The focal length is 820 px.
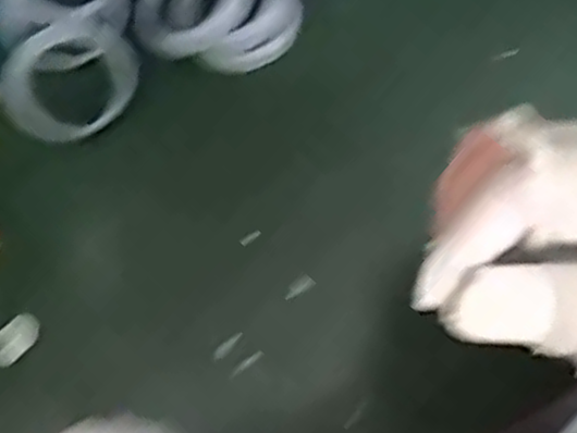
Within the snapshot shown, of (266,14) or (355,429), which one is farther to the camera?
(266,14)

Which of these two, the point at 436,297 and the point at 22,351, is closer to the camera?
the point at 436,297

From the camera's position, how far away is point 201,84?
0.421 m

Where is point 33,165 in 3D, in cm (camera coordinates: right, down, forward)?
(-12.4, -2.4, 38.7)

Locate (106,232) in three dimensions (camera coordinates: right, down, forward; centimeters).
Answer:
(-8.7, 0.8, 38.4)

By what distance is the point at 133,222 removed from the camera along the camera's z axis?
0.391 meters

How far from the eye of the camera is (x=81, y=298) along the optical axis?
14.58 inches

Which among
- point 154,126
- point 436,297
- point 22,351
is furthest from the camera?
point 154,126

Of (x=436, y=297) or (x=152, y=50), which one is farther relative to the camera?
(x=152, y=50)

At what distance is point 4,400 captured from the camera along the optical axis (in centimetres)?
36.2

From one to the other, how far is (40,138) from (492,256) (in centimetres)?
23.1

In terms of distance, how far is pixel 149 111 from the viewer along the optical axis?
1.341 feet

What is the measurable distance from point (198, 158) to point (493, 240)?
18.8cm

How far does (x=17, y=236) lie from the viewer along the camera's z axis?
37.5 centimetres

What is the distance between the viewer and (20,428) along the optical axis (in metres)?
0.361

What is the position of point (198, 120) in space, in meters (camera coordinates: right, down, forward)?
(-0.046, -0.050, 0.418)

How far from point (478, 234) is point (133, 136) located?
0.199 metres

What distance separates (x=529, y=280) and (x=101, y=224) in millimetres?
206

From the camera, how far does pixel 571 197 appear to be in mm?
258

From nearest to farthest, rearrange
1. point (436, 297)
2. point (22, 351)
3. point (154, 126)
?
point (436, 297)
point (22, 351)
point (154, 126)

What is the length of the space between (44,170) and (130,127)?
48 mm

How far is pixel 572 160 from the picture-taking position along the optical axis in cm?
25.6

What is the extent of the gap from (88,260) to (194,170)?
73 millimetres
